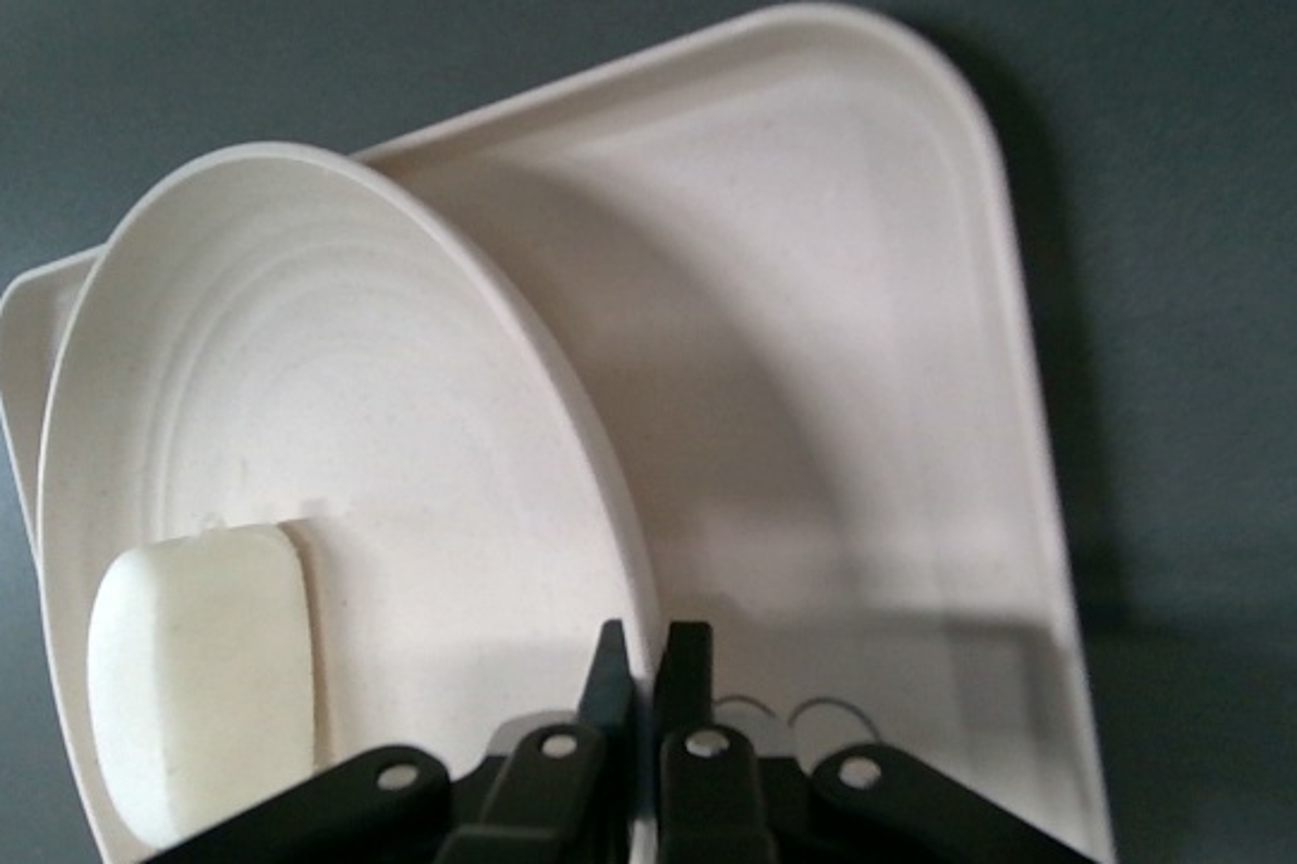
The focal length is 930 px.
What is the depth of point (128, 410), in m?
0.233
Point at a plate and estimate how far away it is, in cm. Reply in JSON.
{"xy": [295, 353], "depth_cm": 21.0}
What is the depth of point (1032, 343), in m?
0.146
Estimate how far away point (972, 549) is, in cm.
15.3
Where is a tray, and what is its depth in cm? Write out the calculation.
Location: (747, 216)
Edges: (623, 61), (1101, 783)
Apparent size = √((1101 - 623)² + (783 - 61)²) = 866 px
True size ≈ 14.7 cm
Distance = focal length · true size / apparent size = 930 · 14.7 / 866 = 15.8 cm
